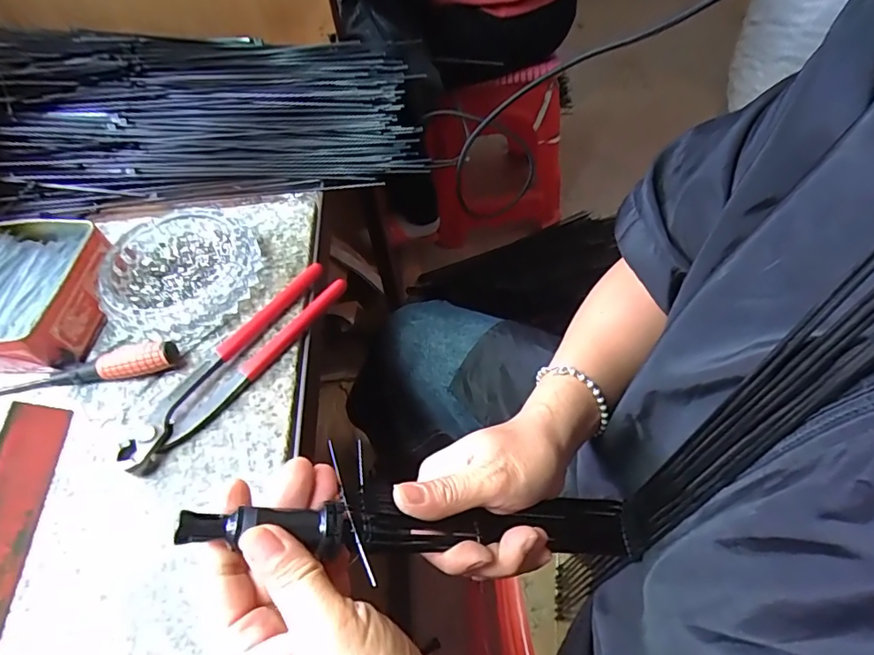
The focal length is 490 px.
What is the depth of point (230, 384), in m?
0.357
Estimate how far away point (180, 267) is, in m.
0.389
